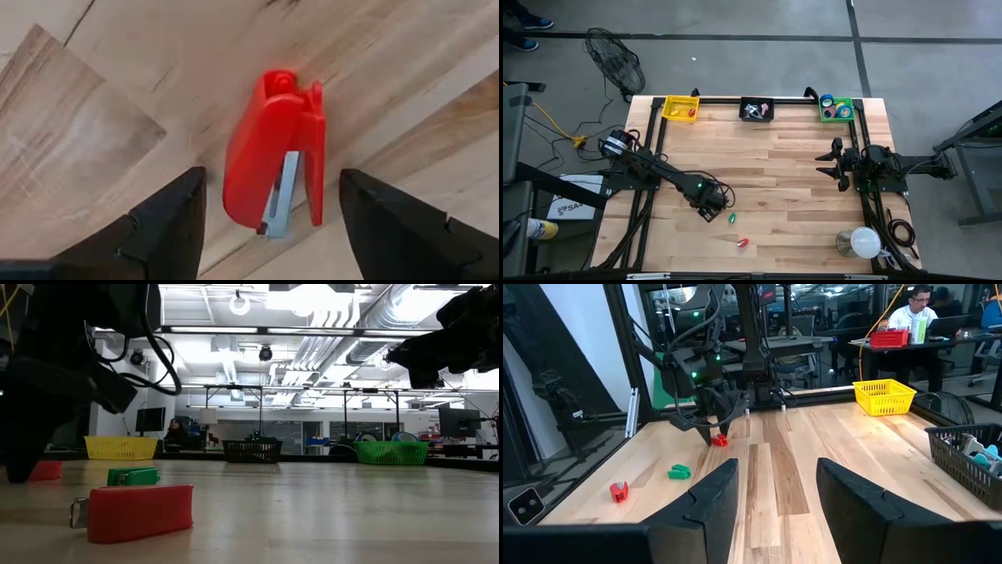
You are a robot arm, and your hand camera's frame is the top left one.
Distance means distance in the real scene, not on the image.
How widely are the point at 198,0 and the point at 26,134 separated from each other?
0.064m

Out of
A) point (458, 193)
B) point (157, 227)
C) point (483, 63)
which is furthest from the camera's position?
point (458, 193)

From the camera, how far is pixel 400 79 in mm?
93

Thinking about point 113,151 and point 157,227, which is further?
point 113,151

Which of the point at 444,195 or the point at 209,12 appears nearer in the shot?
the point at 209,12

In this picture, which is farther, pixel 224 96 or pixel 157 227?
pixel 224 96

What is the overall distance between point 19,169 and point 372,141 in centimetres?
10.4

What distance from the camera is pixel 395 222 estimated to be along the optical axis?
2.95 inches

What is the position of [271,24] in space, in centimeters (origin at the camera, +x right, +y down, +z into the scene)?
(0.5, -2.7, 8.6)

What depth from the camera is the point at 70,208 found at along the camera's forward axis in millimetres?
119

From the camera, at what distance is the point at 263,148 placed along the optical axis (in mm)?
86

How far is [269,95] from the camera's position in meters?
0.086

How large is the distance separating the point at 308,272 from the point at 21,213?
9.9cm

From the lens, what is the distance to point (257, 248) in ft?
0.416

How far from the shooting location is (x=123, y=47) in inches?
3.54

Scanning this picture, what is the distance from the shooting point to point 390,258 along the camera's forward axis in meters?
0.078

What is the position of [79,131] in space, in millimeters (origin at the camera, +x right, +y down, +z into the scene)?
(-48, -2, 103)

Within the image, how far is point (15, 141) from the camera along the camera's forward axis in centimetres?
10.6

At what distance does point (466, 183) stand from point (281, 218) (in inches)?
2.20

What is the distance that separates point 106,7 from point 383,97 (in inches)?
2.83

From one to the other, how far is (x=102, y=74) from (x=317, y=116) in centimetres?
5.5

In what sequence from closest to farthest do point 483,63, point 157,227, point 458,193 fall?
point 157,227, point 483,63, point 458,193

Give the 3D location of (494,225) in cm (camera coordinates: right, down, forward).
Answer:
(7.7, 2.7, 11.9)
